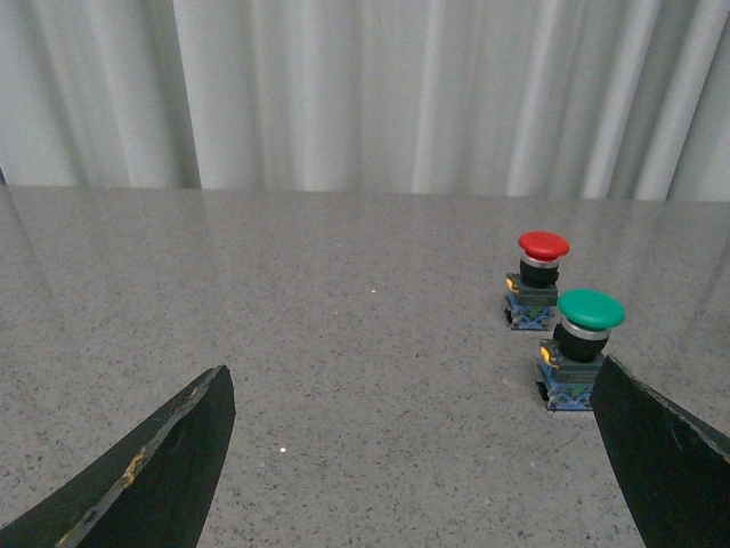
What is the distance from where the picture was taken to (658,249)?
0.526 meters

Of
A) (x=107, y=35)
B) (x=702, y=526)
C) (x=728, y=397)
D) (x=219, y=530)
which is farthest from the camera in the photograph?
(x=107, y=35)

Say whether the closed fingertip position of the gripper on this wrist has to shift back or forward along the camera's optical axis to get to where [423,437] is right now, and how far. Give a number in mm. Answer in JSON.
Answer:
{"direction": "forward", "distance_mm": 179}

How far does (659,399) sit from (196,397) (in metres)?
0.087

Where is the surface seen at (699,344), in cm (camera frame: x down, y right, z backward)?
(5.2, 27.4, -36.9)

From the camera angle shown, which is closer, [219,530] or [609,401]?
[609,401]

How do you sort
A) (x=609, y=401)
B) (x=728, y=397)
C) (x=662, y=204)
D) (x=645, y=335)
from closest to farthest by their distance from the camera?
(x=609, y=401)
(x=728, y=397)
(x=645, y=335)
(x=662, y=204)

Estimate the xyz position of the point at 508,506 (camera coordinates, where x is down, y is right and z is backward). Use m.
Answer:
(0.120, 0.077, -0.241)

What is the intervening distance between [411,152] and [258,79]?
244 mm

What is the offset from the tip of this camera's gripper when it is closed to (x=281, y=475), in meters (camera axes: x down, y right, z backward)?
(0.089, -0.056, -0.155)

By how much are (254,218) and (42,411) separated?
358 mm

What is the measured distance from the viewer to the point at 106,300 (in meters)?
0.421

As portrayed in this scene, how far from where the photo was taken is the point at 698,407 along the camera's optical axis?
12.10 inches

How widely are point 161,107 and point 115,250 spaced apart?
0.263 meters

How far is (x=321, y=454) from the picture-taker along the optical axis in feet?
0.884

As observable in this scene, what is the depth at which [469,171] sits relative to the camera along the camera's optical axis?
0.696 meters

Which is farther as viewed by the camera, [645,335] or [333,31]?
[333,31]

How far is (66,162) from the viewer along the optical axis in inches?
27.64

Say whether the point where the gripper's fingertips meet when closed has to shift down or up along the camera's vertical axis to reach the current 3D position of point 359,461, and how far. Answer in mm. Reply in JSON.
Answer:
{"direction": "down", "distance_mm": 84}

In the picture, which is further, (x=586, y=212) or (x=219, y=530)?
(x=586, y=212)

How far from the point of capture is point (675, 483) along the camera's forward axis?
0.077m

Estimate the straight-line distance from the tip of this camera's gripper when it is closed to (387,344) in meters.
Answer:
0.264

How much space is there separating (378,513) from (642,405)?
0.612ft

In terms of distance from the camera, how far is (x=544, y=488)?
0.822 feet

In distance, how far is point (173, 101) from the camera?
666mm

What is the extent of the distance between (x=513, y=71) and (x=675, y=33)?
0.209 m

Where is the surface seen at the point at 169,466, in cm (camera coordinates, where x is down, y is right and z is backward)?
(3.0, -3.1, -7.2)
